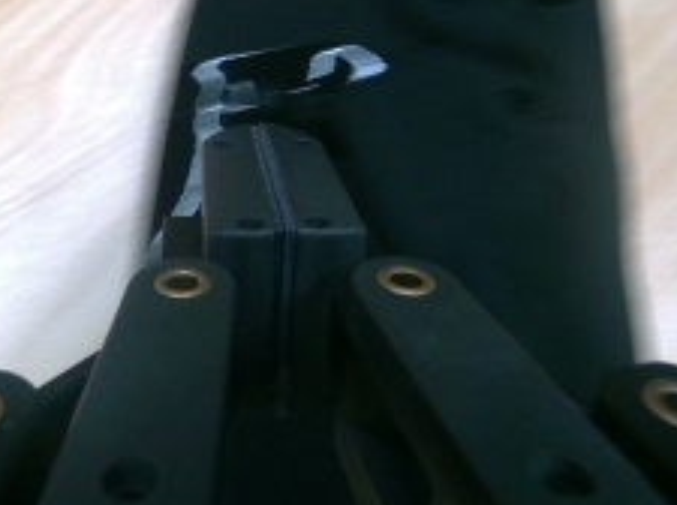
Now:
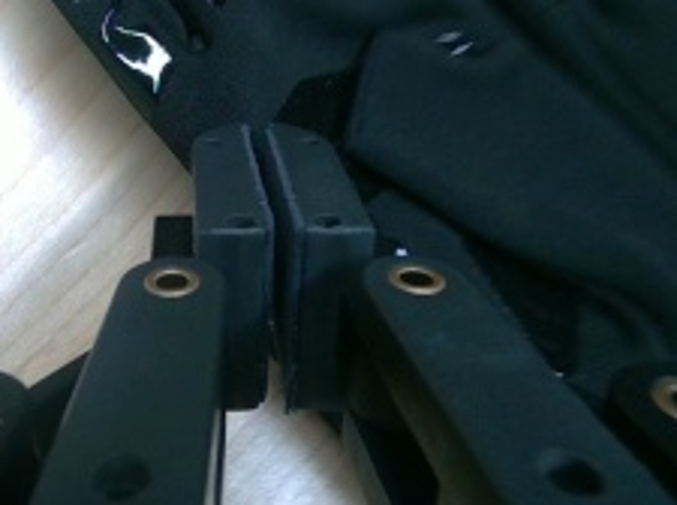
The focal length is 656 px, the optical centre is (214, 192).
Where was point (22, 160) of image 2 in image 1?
hidden
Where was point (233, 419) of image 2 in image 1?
out of view
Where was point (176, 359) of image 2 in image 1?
on the gripper
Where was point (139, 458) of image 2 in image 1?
on the gripper
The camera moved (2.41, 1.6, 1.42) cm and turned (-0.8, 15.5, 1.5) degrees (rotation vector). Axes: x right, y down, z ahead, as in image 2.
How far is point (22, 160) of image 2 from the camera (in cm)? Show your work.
In image 1: hidden, so can't triangulate
Estimated depth ≈ 12.2 cm
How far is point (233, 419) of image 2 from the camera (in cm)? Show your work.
In image 1: out of view, so can't triangulate
Estimated depth ≈ 11.4 cm
